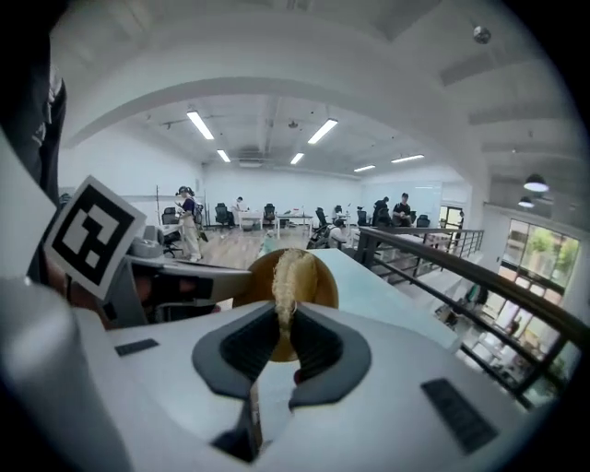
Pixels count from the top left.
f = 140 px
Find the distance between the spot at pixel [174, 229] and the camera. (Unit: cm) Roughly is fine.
231 centimetres.
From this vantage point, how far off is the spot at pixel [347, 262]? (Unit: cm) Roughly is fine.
106 centimetres.
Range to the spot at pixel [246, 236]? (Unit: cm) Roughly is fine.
462 centimetres.
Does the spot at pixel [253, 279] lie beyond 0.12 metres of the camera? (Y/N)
Y.
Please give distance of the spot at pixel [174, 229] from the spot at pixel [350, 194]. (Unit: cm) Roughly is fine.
673 centimetres.
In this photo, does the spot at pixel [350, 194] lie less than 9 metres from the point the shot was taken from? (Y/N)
Y.
